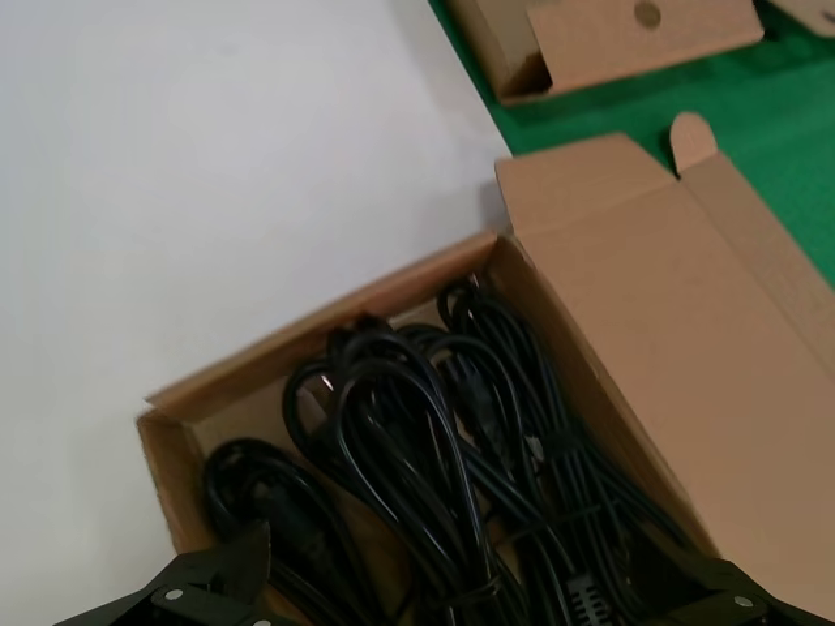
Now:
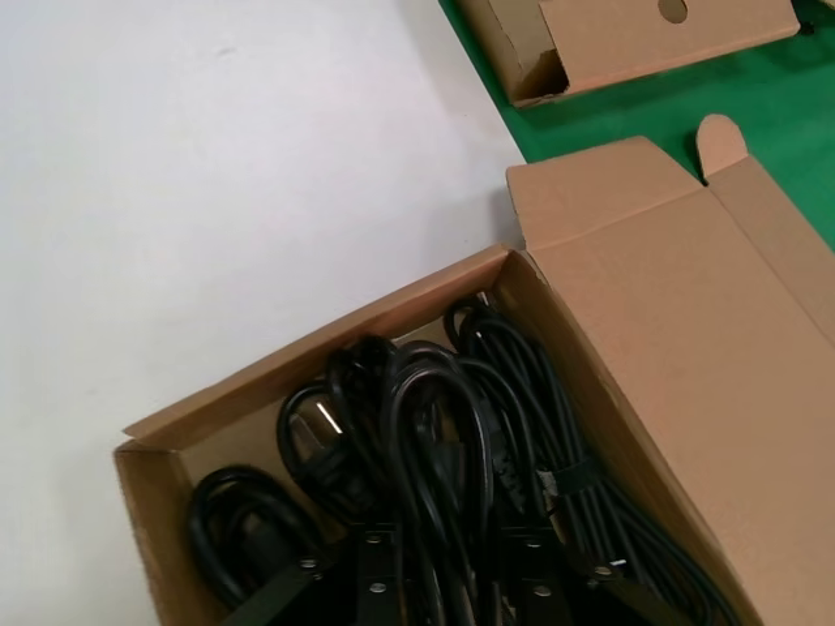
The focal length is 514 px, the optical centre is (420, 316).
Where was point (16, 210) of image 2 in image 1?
[30, 199]
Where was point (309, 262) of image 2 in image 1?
[311, 249]
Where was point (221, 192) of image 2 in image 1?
[226, 182]
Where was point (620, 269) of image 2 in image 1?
[600, 254]
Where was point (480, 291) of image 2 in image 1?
[471, 273]
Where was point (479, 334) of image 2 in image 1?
[471, 314]
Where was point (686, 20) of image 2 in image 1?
[660, 27]
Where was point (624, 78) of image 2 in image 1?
[603, 79]
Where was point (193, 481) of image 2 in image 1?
[205, 453]
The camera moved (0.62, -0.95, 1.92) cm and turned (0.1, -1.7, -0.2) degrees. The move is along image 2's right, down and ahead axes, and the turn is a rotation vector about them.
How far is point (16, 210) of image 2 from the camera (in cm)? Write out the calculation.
Match in image 1: (30, 199)
Lens distortion: small
Corrected for the turn = (30, 199) rotated by (-0.1, 1.7, 0.2) degrees = (54, 201)
Shift in x = 54 - 16 = 38 px
Pixels from centre = 54 - 420 = -366 px
Depth = (focal length * move right - pixels from centre * move ahead) / shift = (514 * 0.62 - (-366) * 1.92) / 38 = (318.68 - (-702.72)) / 38 = 1021.4 / 38 = 26.9 cm
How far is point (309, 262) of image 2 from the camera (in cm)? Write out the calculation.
Match in image 1: (311, 249)
Lens distortion: small
Corrected for the turn = (311, 249) rotated by (-0.1, 1.7, 0.2) degrees = (327, 250)
Shift in x = 327 - 309 = 18 px
Pixels from centre = 327 - 420 = -93 px
Depth = (focal length * move right - pixels from centre * move ahead) / shift = (514 * 0.62 - (-93) * 1.92) / 18 = (318.68 - (-178.56)) / 18 = 497.24 / 18 = 27.6 cm
